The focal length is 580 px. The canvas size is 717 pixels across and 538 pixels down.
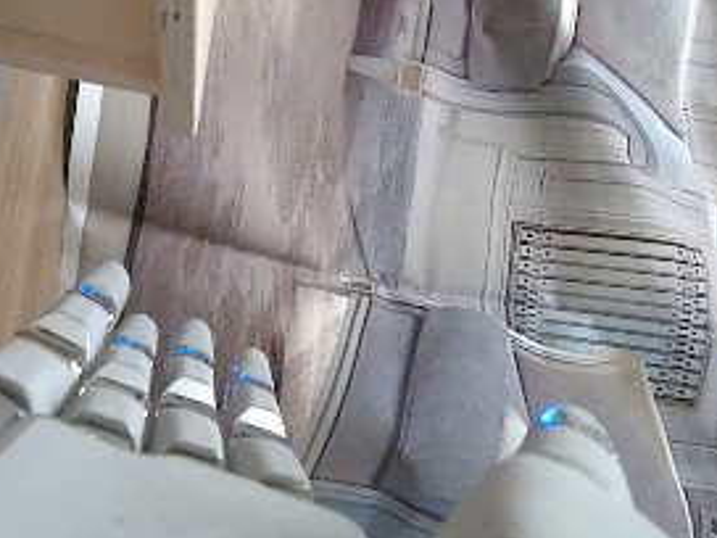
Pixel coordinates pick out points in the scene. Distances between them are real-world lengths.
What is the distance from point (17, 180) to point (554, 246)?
0.471m

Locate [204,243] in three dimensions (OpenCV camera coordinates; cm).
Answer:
(-13.3, -1.9, 48.6)

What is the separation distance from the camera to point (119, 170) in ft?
1.489

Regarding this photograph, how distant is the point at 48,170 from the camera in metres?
0.393

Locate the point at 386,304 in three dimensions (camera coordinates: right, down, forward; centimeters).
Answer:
(2.2, 3.2, 54.4)

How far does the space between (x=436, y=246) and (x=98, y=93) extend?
321 mm

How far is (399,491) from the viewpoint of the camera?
0.495 m

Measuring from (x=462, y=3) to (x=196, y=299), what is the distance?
366 mm

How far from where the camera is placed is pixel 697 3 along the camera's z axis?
69.1 centimetres

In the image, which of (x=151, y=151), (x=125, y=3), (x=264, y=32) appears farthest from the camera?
(x=264, y=32)

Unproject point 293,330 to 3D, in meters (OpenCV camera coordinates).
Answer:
(-0.057, 0.049, 0.489)

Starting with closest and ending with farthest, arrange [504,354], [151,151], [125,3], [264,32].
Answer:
[125,3]
[151,151]
[264,32]
[504,354]

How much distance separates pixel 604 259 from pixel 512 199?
100 millimetres

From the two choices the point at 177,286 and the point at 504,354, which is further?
the point at 504,354

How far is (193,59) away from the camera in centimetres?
14.2

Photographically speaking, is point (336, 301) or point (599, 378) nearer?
point (336, 301)

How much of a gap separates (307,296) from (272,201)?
83mm

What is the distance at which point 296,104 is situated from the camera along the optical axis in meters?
0.522

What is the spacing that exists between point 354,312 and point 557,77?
0.287m

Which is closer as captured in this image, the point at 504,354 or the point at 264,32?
the point at 264,32

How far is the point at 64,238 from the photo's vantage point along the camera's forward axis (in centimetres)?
44.7

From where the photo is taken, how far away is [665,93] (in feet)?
2.171

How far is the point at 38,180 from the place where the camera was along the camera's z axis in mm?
374
